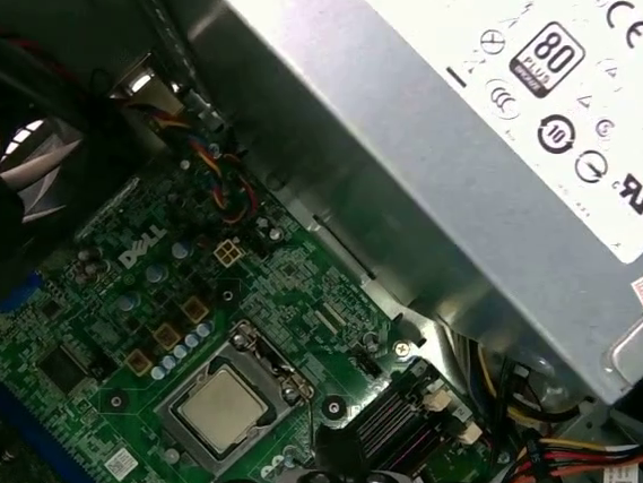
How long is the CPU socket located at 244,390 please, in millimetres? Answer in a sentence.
Based on the photo, the length of the CPU socket located at 244,390 is estimated at 65 mm.
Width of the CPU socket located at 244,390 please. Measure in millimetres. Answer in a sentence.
The width across the CPU socket located at 244,390 works out to 45 mm.
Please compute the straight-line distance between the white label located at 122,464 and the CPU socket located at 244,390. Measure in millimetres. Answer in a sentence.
The segment joining the white label located at 122,464 and the CPU socket located at 244,390 has a length of 72 mm.
